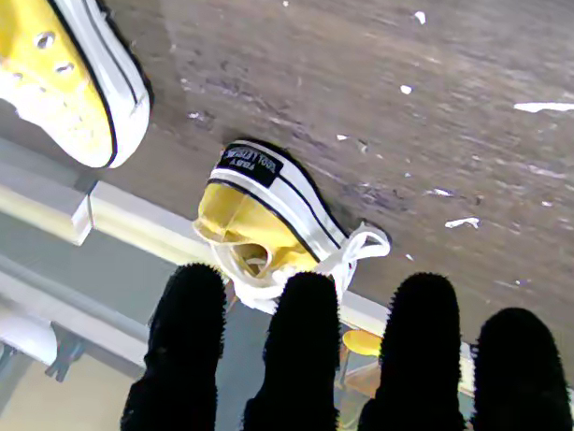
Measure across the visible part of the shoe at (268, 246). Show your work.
Real size ≈ 9.2 cm
Endpoints: (234, 289), (316, 188)
Apparent size = √((316 - 234)² + (289 - 188)²) = 130 px
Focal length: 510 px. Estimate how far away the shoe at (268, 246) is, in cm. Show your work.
Distance from the camera = focal length · real size / apparent size = 510 · 9.2 / 130 = 36.1 cm
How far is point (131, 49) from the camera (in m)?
0.288
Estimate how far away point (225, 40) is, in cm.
23.5
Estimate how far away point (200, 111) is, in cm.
33.2
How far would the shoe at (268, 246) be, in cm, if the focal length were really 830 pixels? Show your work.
Distance from the camera = focal length · real size / apparent size = 830 · 9.2 / 130 = 58.7 cm
